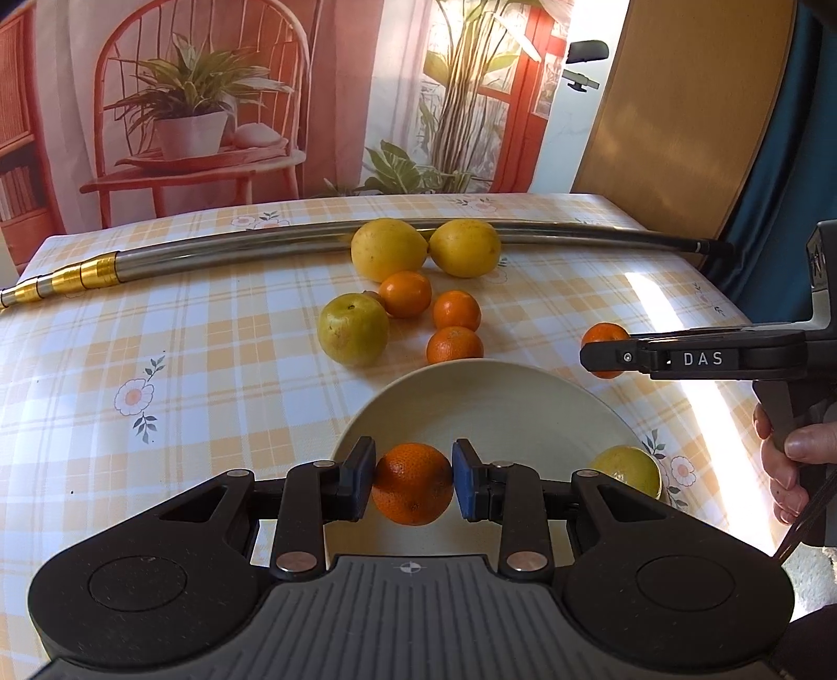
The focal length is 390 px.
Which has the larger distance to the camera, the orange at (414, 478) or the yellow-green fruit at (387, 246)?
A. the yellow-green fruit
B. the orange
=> A
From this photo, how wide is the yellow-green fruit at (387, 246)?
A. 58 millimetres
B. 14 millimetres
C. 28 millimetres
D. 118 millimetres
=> A
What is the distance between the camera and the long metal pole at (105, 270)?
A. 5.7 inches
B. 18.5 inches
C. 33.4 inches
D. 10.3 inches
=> D
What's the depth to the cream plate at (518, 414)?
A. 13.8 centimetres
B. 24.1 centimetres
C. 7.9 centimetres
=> B
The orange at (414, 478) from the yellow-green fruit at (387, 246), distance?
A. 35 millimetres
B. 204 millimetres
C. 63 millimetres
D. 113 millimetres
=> B
